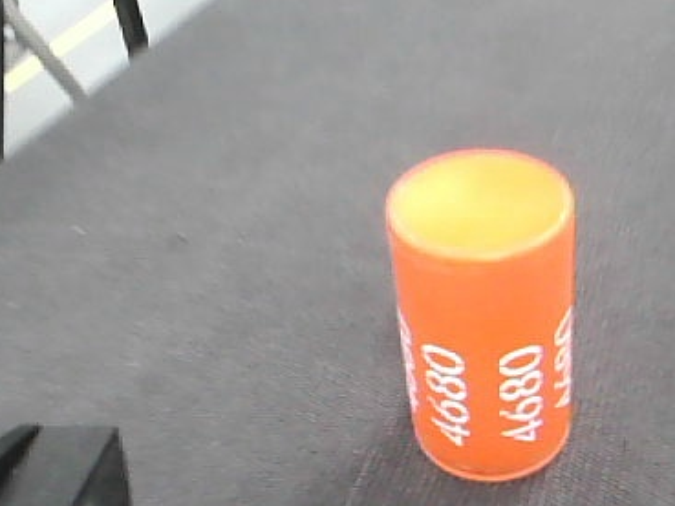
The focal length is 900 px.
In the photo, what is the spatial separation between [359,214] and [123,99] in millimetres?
147

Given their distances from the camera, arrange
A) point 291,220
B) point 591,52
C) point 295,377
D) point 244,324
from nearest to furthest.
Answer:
point 295,377, point 244,324, point 291,220, point 591,52

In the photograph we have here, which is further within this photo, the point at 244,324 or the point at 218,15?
the point at 218,15

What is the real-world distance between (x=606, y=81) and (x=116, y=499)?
32.2 centimetres

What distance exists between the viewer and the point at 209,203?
343 millimetres

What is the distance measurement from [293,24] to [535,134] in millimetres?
161

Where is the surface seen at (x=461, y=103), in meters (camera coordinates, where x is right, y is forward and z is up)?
(0.053, 0.381, 0.064)

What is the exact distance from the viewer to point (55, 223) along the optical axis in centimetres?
34.4

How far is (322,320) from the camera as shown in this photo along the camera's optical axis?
0.934 ft

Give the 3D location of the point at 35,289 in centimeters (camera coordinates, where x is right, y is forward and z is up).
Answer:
(-10.1, 31.6, -1.2)

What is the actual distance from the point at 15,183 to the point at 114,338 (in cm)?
11.2

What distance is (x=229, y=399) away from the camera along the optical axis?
26.5 centimetres

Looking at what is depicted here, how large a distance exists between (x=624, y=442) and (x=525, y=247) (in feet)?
0.23

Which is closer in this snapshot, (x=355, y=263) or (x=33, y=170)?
(x=355, y=263)

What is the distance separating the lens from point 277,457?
0.25 meters

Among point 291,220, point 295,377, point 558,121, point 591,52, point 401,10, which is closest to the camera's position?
point 295,377

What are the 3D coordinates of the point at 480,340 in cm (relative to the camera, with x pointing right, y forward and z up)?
(3.2, 19.9, -1.9)

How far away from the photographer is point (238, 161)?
36.5 cm

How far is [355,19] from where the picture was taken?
45.7cm

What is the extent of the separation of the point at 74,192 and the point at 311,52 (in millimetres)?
138

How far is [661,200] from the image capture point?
12.35 inches

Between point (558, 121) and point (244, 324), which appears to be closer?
point (244, 324)

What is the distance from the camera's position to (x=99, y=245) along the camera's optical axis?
0.33m
